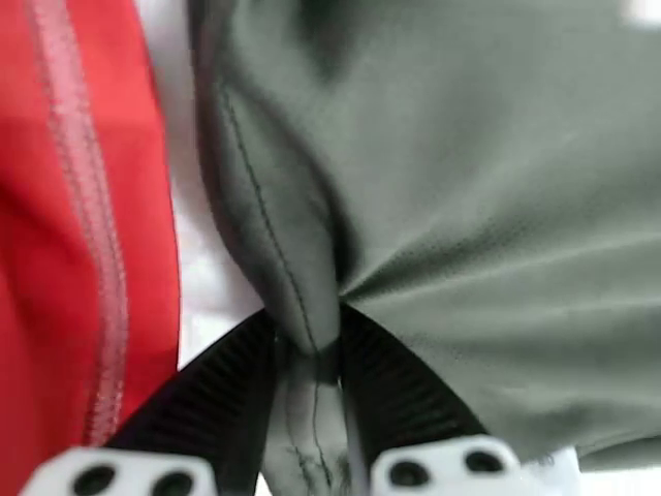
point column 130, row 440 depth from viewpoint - 81 mm
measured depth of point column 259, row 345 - 109 mm
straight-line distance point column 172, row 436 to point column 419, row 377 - 49 mm
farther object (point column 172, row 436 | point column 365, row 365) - point column 365, row 365
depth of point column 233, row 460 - 81 mm
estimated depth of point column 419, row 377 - 98 mm
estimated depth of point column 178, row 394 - 92 mm
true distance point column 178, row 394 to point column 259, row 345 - 23 mm
